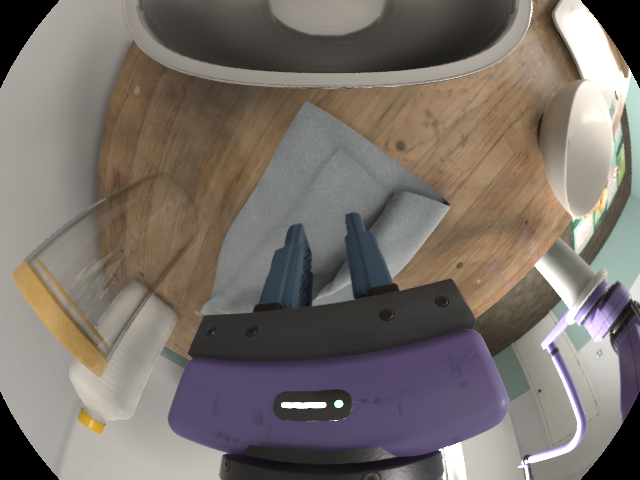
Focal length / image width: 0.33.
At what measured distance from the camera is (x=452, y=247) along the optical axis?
209mm

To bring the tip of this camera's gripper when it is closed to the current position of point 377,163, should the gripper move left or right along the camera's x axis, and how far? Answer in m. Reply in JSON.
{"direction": "right", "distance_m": 0.043}

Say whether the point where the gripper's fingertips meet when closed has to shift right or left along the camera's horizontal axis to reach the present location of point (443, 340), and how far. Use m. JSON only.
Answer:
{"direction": "right", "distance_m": 0.027}

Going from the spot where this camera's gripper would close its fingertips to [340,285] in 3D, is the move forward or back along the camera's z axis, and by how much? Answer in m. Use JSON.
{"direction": "forward", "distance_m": 0.049}

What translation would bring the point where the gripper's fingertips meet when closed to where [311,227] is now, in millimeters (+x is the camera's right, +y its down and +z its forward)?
(-13, -8, 49)

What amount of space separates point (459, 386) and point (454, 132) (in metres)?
0.193

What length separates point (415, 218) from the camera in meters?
0.174

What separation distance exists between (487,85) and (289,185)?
8.46 inches

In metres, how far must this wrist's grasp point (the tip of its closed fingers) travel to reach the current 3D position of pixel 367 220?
0.059

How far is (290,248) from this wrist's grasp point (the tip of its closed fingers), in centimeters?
4.0

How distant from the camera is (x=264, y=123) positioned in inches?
6.06

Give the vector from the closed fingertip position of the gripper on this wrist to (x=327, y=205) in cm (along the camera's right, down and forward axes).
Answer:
(0.1, -2.7, 3.6)

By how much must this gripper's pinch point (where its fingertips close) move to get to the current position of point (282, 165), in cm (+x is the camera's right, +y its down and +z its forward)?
(-3.7, -6.0, 1.9)

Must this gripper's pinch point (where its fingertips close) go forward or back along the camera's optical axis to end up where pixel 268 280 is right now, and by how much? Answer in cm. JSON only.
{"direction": "back", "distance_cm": 5.3}

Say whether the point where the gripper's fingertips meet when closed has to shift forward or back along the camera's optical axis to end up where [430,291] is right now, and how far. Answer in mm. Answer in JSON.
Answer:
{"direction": "back", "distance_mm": 93}

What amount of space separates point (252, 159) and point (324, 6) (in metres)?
0.150

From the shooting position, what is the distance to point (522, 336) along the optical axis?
2082 mm

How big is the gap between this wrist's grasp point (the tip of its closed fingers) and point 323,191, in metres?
0.048

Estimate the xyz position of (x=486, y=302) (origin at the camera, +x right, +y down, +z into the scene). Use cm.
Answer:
(26.9, 10.1, 26.1)

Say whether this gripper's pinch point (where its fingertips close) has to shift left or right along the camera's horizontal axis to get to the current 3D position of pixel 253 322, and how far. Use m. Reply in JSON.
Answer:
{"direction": "left", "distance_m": 0.028}
